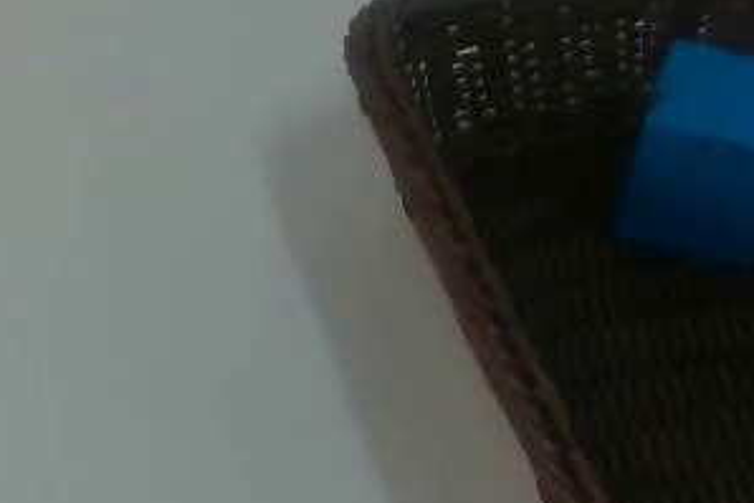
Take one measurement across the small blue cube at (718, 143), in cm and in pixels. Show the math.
True size ≈ 7.0 cm
Edge pixels: (690, 257), (742, 54)
Size in pixels = √((742 - 690)² + (257 - 54)²) = 210 px
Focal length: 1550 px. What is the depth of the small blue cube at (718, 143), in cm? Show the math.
Depth = focal length · true size / size in pixels = 1550 · 7.0 / 210 = 51.7 cm
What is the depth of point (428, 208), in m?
0.490
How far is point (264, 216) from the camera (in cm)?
59.7
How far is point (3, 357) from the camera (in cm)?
55.3
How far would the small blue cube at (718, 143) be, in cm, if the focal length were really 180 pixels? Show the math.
Depth = focal length · true size / size in pixels = 180 · 7.0 / 210 = 6.0 cm
